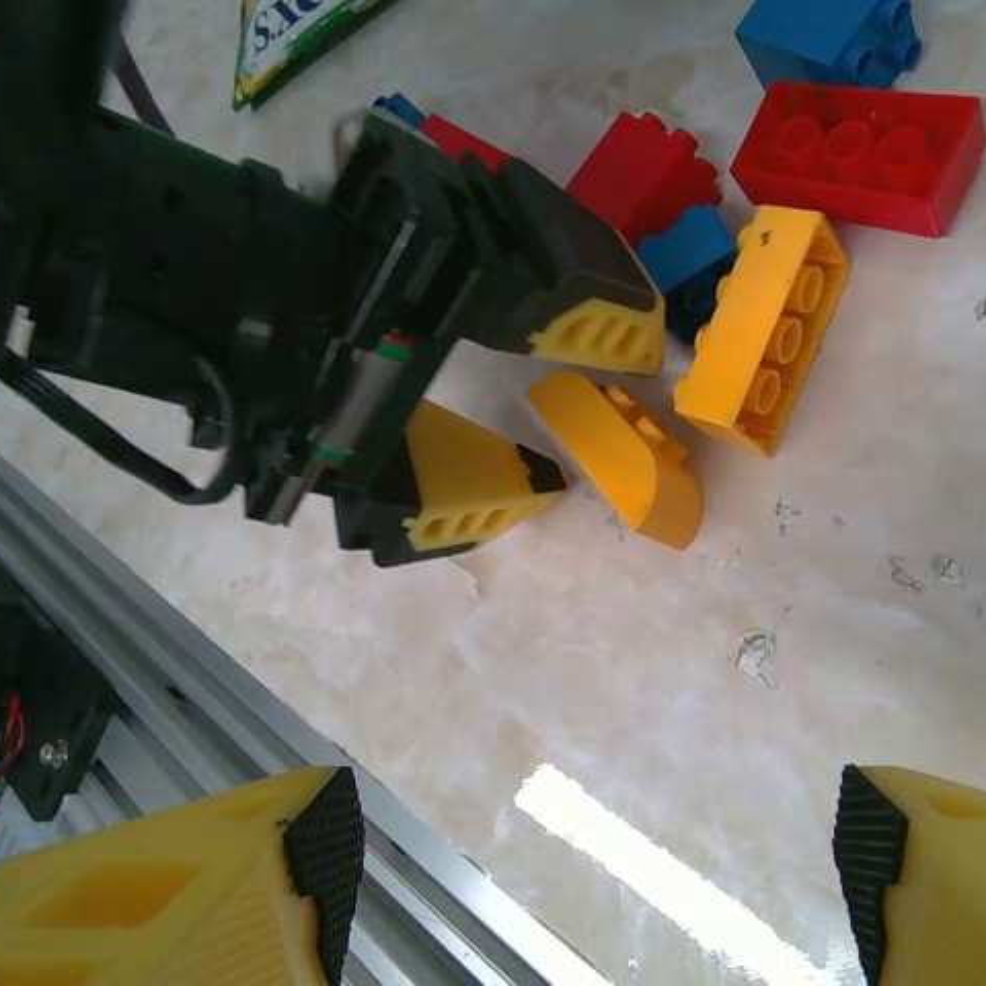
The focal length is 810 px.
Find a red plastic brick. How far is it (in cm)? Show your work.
Location: (886, 159)
Edge pixels: (740, 148), (977, 168)
Span in pixels = sqrt((977 - 740)^2 + (168 - 148)^2) = 238 px
Actual span: about 6.8 cm
Depth = focal length * actual span / span in pixels = 810 * 6.8 / 238 = 23.1 cm
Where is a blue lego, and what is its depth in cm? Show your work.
Location: (826, 42)
Edge pixels: (740, 44), (919, 44)
Span in pixels = 919 - 740 = 179 px
Actual span: about 5.3 cm
Depth = focal length * actual span / span in pixels = 810 * 5.3 / 179 = 24.0 cm
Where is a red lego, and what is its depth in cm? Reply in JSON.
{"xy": [452, 132], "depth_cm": 30.7}
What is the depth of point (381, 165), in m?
0.185
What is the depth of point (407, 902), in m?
0.268
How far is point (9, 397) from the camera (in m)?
0.533
